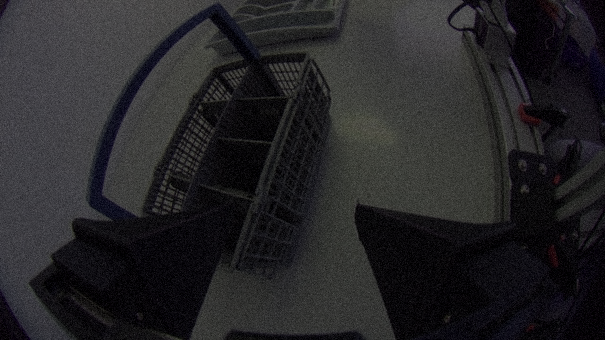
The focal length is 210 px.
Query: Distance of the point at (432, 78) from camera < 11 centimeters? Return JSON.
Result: {"estimate": false}
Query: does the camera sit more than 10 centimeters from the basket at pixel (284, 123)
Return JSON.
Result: {"estimate": true}
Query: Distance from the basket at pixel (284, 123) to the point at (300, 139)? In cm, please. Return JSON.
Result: {"estimate_cm": 3.4}
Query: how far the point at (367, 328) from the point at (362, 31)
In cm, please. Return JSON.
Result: {"estimate_cm": 49.8}
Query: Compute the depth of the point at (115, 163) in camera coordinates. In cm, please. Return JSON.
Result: {"estimate_cm": 52.4}
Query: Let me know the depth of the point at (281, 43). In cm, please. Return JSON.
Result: {"estimate_cm": 45.4}
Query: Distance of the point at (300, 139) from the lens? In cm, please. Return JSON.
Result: {"estimate_cm": 21.2}
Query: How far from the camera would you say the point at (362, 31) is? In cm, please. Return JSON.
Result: {"estimate_cm": 38.0}
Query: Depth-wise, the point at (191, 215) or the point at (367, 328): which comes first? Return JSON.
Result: {"estimate": "point at (191, 215)"}
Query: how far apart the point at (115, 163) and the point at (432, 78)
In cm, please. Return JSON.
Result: {"estimate_cm": 85.4}
